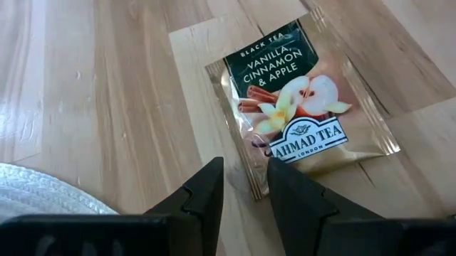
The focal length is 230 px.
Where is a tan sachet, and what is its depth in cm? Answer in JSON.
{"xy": [304, 119], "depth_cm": 10.6}
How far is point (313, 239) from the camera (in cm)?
6.4
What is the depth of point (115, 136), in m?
0.121
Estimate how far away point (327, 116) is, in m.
0.106
